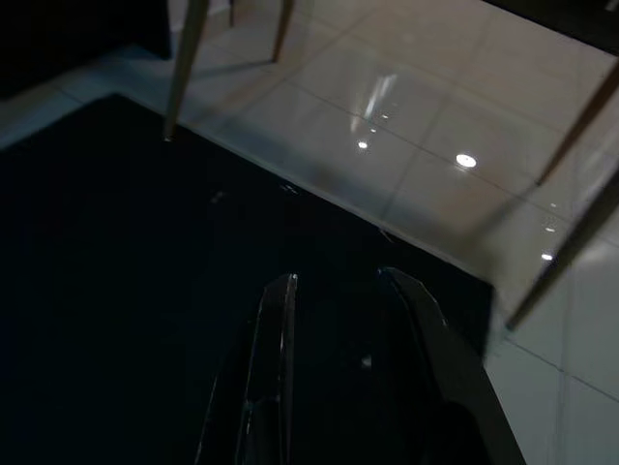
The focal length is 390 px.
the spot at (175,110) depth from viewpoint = 106 cm
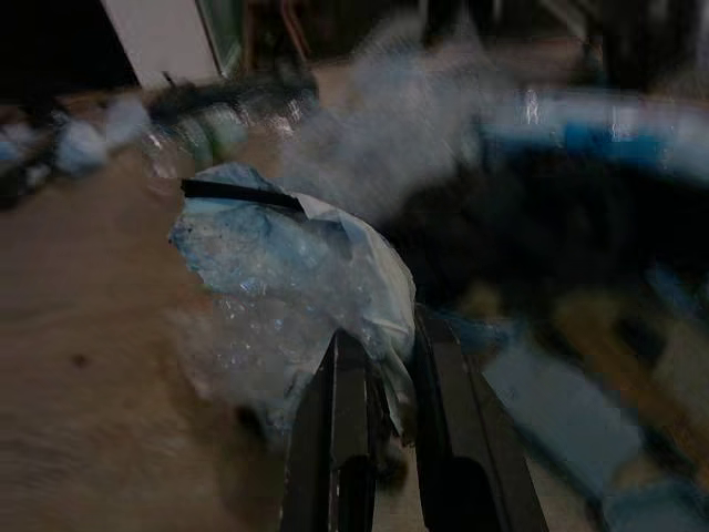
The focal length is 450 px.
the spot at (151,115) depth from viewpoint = 52 cm
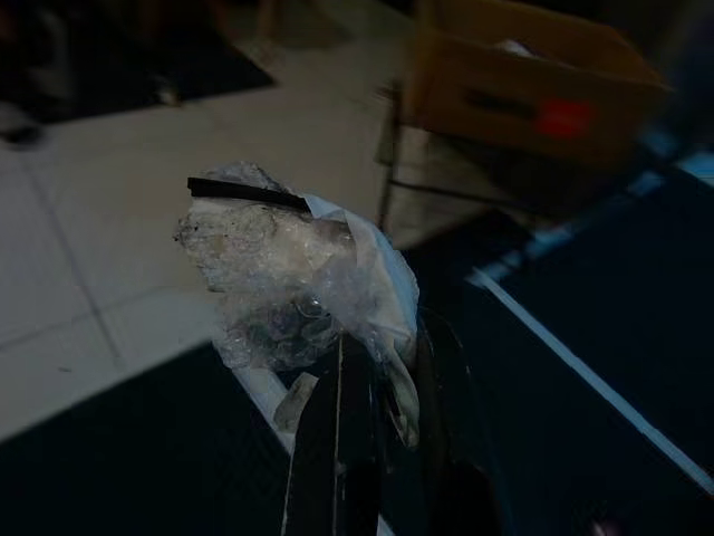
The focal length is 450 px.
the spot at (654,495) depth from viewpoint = 85 cm
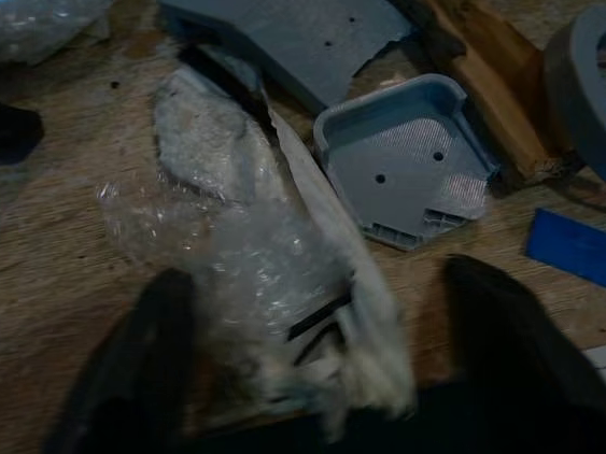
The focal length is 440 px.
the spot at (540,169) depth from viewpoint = 12 cm
